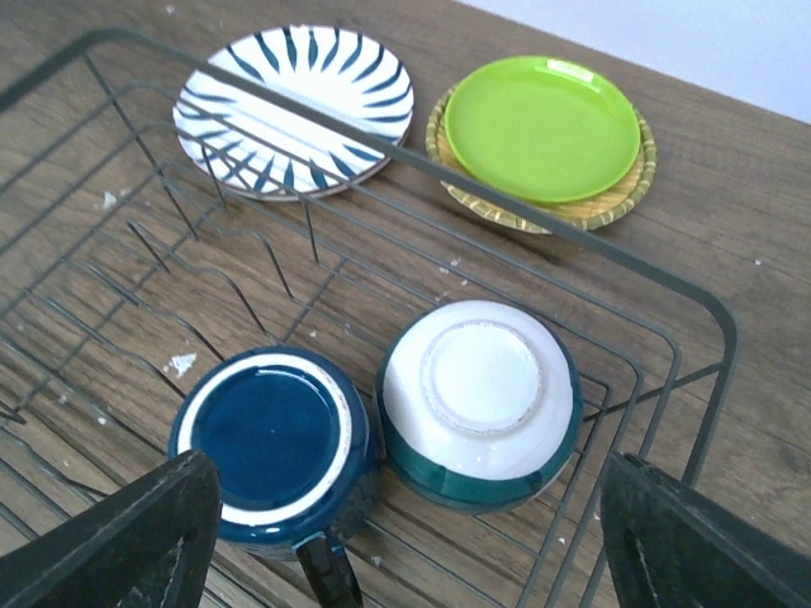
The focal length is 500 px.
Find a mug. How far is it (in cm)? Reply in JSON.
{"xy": [276, 417], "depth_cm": 20.5}
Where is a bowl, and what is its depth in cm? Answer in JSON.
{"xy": [477, 386], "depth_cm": 23.1}
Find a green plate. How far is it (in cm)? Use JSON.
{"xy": [541, 129], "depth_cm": 39.8}
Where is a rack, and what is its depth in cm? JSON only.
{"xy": [136, 265], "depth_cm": 36.3}
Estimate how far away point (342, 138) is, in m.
0.410
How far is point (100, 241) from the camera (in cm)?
37.3
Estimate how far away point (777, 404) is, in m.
0.310
